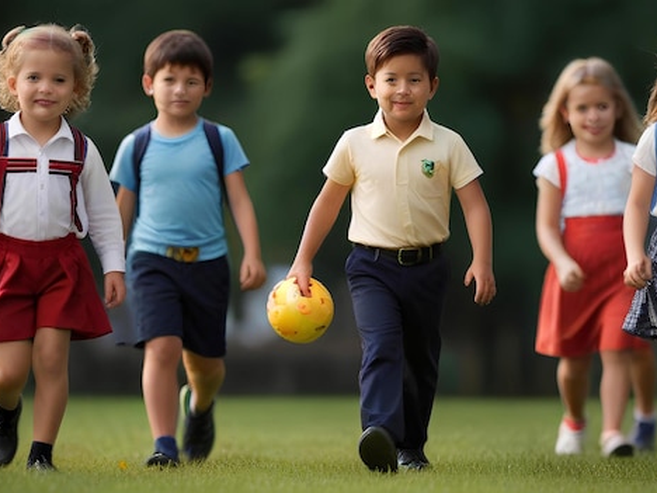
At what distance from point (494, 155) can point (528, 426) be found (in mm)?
9140

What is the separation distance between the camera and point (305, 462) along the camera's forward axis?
15587mm

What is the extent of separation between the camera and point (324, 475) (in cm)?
1363

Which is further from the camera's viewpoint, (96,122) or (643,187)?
(96,122)

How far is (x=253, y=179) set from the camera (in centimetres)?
3241

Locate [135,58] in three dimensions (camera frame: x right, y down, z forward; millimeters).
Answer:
(-2115, -2061, 33486)

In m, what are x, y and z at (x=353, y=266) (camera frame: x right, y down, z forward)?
(0.12, 0.09, 14.52)

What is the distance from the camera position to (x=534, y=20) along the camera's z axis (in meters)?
32.5

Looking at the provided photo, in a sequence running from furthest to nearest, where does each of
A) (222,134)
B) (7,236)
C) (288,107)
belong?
(288,107) → (222,134) → (7,236)

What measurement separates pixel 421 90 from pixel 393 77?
14 centimetres

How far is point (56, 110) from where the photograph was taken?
553 inches

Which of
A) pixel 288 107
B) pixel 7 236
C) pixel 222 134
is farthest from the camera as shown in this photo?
pixel 288 107

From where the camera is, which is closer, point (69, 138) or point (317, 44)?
point (69, 138)

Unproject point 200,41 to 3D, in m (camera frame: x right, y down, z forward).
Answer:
(-0.70, -1.11, 16.57)

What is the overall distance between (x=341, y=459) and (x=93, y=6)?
1833 cm

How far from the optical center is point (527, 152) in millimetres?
32828

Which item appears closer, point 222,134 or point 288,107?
point 222,134

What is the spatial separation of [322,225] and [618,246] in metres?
3.50

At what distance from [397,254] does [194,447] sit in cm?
319

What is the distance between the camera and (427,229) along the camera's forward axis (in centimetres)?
1436

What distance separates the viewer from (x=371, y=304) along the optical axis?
46.7 feet

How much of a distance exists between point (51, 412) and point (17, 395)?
2.13 feet

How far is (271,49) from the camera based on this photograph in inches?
1386
